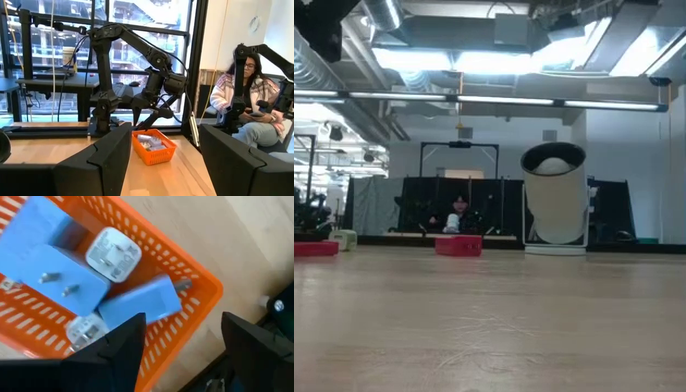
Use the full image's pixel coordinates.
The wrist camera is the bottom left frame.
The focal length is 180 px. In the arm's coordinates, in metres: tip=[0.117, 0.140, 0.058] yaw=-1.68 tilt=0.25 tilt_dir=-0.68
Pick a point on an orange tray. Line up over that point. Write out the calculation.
Orange tray: pixel (203, 281)
Spot straight below the gripper: (178, 310)
Gap right in the picture ≈ 0.018 m
Gap up in the picture ≈ 0.020 m
Picture right, in the arm's axes = (cos(yaw), sin(yaw)) = (cos(-1.68), sin(-1.68)) = (-0.109, -0.994)
Picture up, in the arm's axes = (-sin(yaw), cos(yaw)) = (0.994, -0.109)
Move = gap right × picture right + gap up × picture up = 0.018 × (-0.109, -0.994) + 0.020 × (0.994, -0.109) = (0.018, -0.020) m
Target = tip + move = (0.117, 0.140) + (0.018, -0.020) = (0.135, 0.120) m
Length of the move = √(0.018² + (-0.020)²) = 0.027 m
Lined up before the move (within 0.02 m)? 0.027 ≥ 0.02, so no
